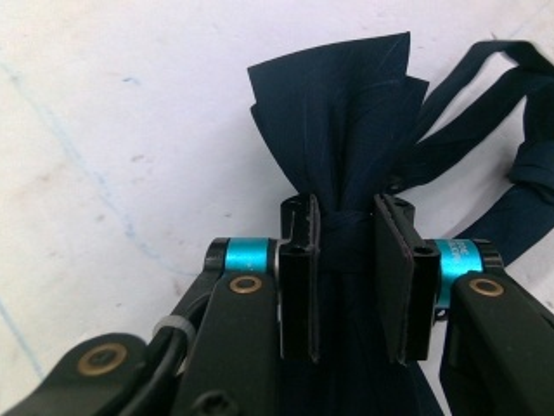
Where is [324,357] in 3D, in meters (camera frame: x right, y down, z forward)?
(0.011, 0.035, 0.088)

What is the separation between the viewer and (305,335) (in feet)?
0.251

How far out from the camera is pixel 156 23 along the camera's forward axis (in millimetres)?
168

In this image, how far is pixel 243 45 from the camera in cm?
15.9

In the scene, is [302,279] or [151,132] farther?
[151,132]

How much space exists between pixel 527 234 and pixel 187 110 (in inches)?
5.16

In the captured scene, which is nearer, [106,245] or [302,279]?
[302,279]

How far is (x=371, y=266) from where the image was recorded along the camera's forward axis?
92 mm

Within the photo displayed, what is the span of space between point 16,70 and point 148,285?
0.377ft

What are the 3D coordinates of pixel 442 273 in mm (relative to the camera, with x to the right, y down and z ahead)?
(33, 13, 72)

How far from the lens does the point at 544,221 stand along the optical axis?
4.34 inches

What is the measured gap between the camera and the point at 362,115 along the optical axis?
9.4 centimetres

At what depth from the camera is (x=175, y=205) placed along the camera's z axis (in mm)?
147

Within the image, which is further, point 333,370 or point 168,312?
point 168,312

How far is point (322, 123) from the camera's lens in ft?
0.308

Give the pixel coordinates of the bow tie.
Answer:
(348, 111)

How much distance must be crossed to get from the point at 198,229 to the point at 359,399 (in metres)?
0.085

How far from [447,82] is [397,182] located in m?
0.058
